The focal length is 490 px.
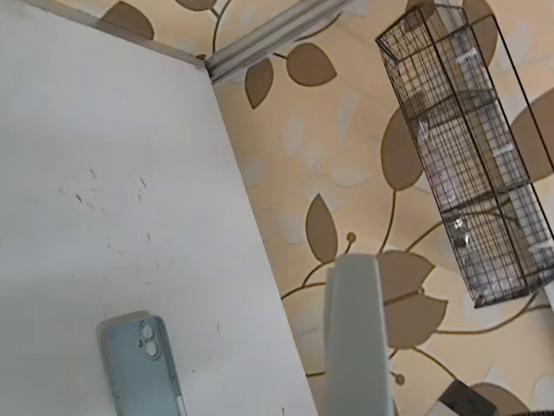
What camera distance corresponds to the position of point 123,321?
53.9 cm

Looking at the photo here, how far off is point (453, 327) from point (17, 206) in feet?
1.946

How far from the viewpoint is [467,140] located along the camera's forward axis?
656 mm

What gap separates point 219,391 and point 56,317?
0.221m

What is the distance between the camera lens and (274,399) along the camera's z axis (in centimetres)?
69.4

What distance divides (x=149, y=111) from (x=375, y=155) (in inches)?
13.79

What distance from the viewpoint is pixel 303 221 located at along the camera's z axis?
855mm

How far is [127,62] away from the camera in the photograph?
69.6 cm

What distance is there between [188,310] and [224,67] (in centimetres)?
44.8

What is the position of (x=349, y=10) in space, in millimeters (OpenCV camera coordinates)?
(129, -315, 810)

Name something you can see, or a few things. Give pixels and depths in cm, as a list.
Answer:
- empty blue-grey translucent case [149,400]: 52.5 cm

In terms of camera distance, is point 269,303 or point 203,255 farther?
point 269,303

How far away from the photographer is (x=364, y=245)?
801mm

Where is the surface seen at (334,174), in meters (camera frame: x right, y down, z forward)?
(0.106, -0.055, 0.827)

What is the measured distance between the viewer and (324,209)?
2.744 ft

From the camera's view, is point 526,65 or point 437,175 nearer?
point 437,175

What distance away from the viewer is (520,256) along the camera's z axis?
0.590m

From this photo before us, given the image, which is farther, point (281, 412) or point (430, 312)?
point (430, 312)
